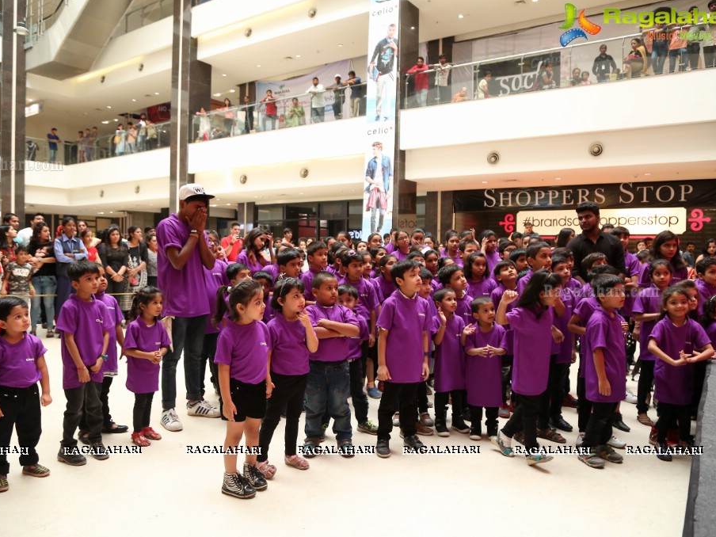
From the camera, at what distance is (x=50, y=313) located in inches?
305

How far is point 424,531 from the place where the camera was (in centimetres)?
268

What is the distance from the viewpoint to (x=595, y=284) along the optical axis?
12.7 ft

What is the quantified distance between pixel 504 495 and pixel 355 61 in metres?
16.0

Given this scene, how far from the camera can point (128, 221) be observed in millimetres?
24503

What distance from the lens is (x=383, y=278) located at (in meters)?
5.04

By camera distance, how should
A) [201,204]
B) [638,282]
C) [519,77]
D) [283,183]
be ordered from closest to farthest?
1. [201,204]
2. [638,282]
3. [519,77]
4. [283,183]

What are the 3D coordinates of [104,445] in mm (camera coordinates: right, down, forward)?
(-1760, 1230, 3635)

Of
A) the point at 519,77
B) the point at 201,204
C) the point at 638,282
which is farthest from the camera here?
the point at 519,77

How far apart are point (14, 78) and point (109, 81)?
9.91 feet

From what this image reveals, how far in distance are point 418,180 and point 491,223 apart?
2723mm

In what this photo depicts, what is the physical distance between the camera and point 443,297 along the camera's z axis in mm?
4096

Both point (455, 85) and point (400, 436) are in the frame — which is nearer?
point (400, 436)

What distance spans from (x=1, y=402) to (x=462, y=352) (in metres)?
3.15

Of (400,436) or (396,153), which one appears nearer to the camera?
(400,436)

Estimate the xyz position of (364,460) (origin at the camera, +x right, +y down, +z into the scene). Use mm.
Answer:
(44, 1300, 3593)

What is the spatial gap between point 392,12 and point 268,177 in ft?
19.6

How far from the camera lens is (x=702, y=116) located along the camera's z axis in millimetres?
9721

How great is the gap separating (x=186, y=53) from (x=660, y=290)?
16.6 metres

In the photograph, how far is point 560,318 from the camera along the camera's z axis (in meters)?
4.43

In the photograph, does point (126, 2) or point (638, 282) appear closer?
point (638, 282)

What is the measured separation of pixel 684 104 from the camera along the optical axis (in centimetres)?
983

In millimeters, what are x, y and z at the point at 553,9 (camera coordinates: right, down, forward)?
(4918, -6544, 13508)
